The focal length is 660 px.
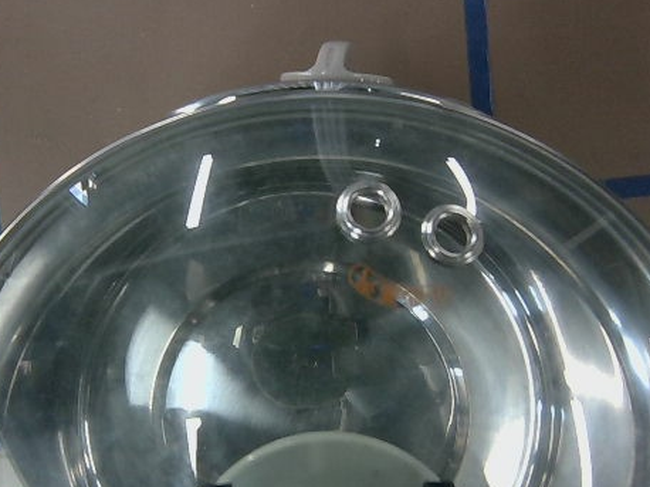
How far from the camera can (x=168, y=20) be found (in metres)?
0.307

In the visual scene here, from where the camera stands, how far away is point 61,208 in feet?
0.614

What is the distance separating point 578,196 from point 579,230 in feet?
0.040

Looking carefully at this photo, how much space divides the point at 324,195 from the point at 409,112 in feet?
0.154

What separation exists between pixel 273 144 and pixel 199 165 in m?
0.024

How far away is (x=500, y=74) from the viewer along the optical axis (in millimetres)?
315

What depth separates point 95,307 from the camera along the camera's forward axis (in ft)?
0.754

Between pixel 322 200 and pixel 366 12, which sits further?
pixel 366 12

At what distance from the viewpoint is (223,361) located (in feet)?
0.914

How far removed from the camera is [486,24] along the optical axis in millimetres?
313

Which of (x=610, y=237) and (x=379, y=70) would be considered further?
(x=379, y=70)

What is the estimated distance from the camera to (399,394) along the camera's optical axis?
0.287 m

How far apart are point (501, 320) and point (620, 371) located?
53 millimetres

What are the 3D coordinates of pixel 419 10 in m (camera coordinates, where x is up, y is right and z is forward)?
(0.107, 0.043, 0.311)

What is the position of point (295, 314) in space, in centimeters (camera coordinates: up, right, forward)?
(-3.0, -1.2, 27.8)

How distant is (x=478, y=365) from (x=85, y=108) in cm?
21.4

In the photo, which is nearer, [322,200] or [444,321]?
[322,200]

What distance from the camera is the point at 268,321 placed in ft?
0.911

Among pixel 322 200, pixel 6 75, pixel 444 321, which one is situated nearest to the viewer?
pixel 322 200

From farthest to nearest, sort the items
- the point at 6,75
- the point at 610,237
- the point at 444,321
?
the point at 6,75
the point at 444,321
the point at 610,237

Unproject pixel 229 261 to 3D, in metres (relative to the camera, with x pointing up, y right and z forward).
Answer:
(-0.007, -0.038, 0.255)

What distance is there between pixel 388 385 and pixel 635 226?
13.2 cm

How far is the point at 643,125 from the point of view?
0.319 m
